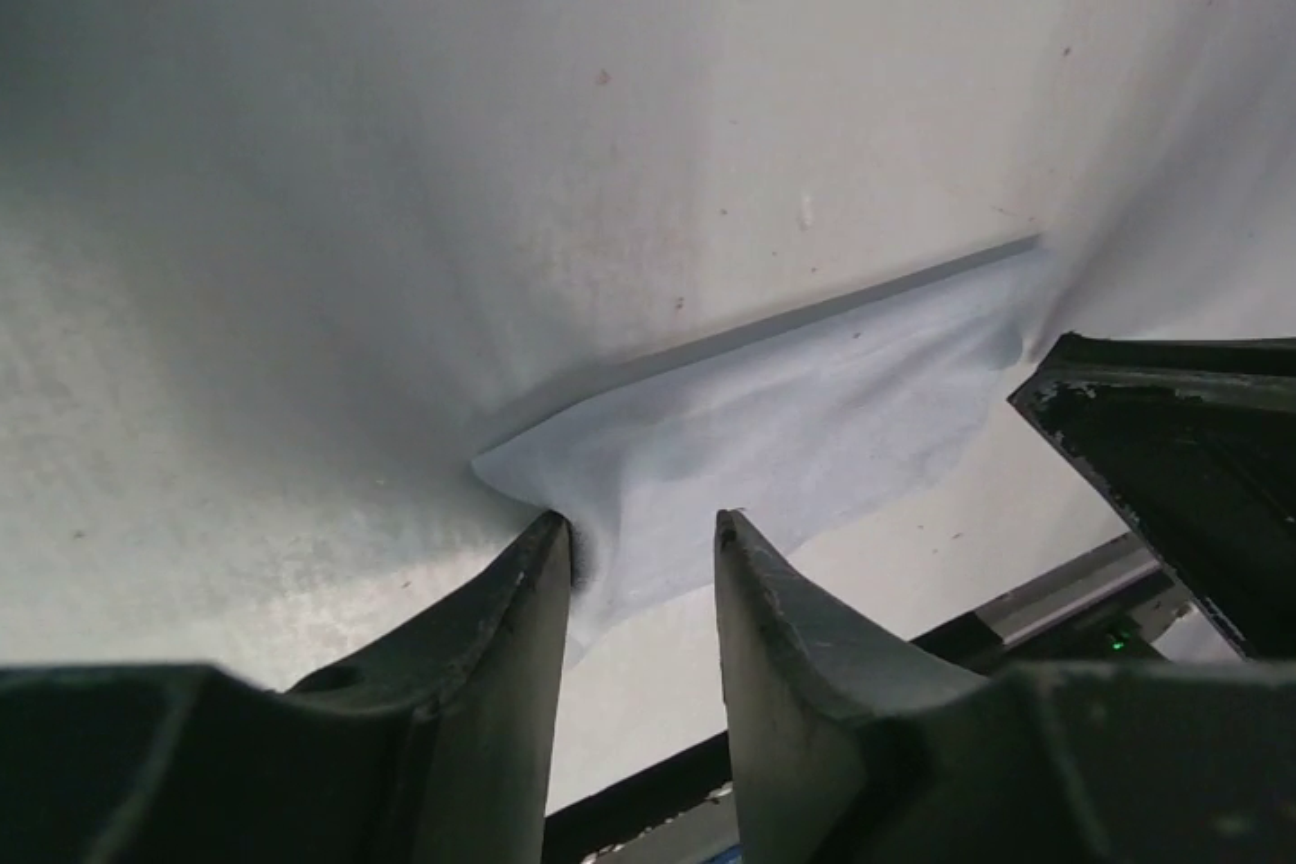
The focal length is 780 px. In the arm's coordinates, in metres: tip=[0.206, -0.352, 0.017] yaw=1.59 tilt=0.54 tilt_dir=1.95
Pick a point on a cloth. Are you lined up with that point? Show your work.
Cloth: pixel (819, 422)
Where the gripper would land: (621, 505)
Error right in the image ≈ 0.049 m
Error up in the image ≈ 0.002 m
Image right, in the arm's axes = (cos(yaw), sin(yaw)) = (cos(1.59), sin(1.59)) = (-0.019, 1.000)
Image up, in the arm's axes = (-sin(yaw), cos(yaw)) = (-1.000, -0.019)
Move = error right · image right + error up · image up = 0.049 · (-0.019, 1.000) + 0.002 · (-1.000, -0.019) = (-0.003, 0.049) m
Target = tip + move = (0.206, -0.352) + (-0.003, 0.049) = (0.203, -0.303) m
Length of the move = √((-0.003)² + 0.049²) = 0.049 m
Lined up (within 0.02 m)? 0.049 ≥ 0.02, so no
